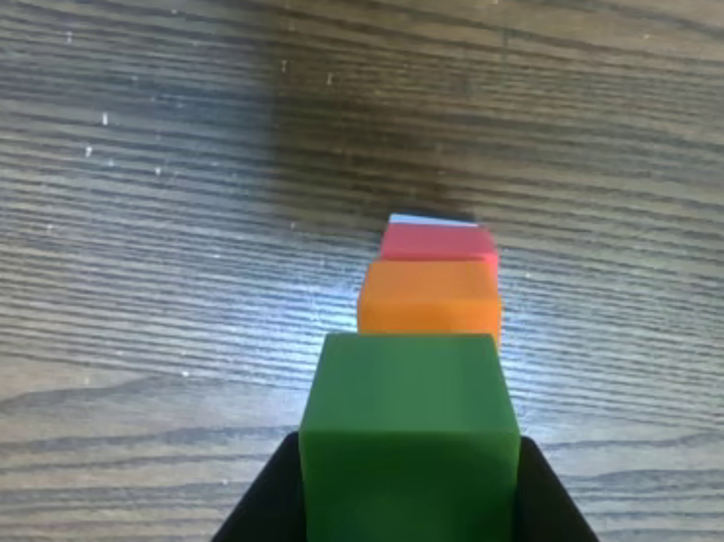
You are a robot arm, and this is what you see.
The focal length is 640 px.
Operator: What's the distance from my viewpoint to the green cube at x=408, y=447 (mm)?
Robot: The green cube at x=408, y=447 appears at a camera distance of 83 millimeters.
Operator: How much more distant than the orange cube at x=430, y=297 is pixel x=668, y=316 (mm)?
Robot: The difference in camera distance, pixel x=668, y=316 minus the orange cube at x=430, y=297, is 67 millimeters.
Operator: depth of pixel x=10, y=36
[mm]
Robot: From the lens, pixel x=10, y=36 is about 184 millimeters away.
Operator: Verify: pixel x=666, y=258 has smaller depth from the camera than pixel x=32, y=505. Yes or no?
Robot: Yes
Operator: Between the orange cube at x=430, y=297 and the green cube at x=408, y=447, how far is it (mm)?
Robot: Measured in 3D, the distance from the green cube at x=408, y=447 to the orange cube at x=430, y=297 is 44 millimeters.
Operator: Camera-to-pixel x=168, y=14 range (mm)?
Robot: The estimated depth of pixel x=168, y=14 from the camera is 178 millimeters.
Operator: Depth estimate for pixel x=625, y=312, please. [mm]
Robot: The distance between the lens and pixel x=625, y=312 is 190 millimeters.
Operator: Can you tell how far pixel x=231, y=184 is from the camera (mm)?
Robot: Along the camera's viewing axis, pixel x=231, y=184 is 191 millimeters out.
